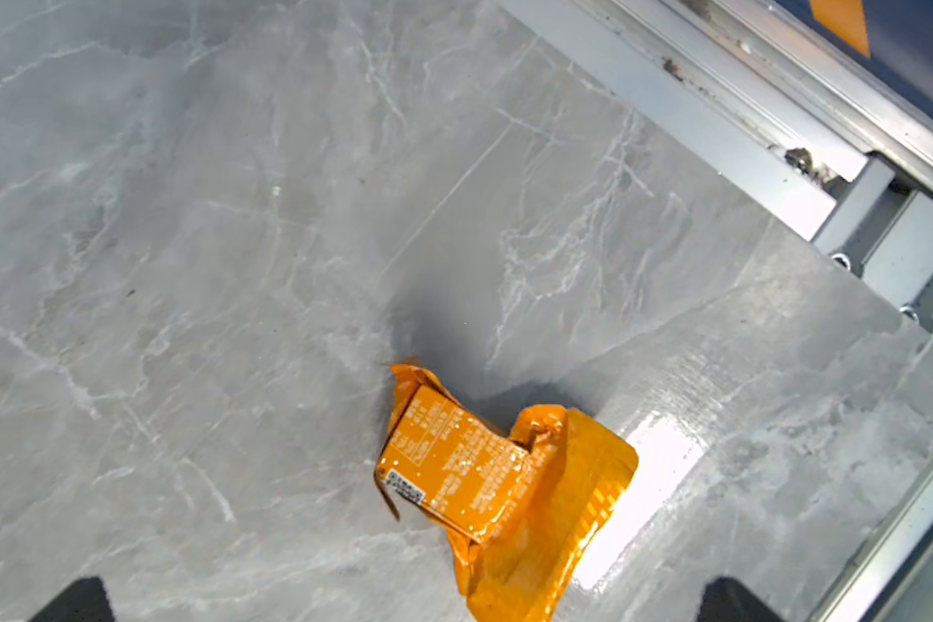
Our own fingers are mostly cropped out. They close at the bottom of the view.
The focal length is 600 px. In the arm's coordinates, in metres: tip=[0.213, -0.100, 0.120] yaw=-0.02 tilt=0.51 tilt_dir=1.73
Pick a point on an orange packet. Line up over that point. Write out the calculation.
Orange packet: pixel (499, 490)
Going straight down, the gripper lands at: (424, 450)
Offset right in the image: about 0.024 m
Offset up in the image: about -0.012 m
Image right, in the arm's axes = (cos(yaw), sin(yaw)) = (cos(-0.02), sin(-0.02)) = (1.000, -0.020)
Image up, in the arm's axes = (-sin(yaw), cos(yaw)) = (0.020, 1.000)
Move = offset right * image right + offset up * image up = 0.024 * (1.000, -0.020) + (-0.012) * (0.020, 1.000) = (0.024, -0.012) m
Target = tip + move = (0.213, -0.100) + (0.024, -0.012) = (0.237, -0.112) m
Length of the move = sqrt(0.024^2 + (-0.012)^2) = 0.027 m
Lined up before the move (within 0.02 m)? 0.027 >= 0.02, so no
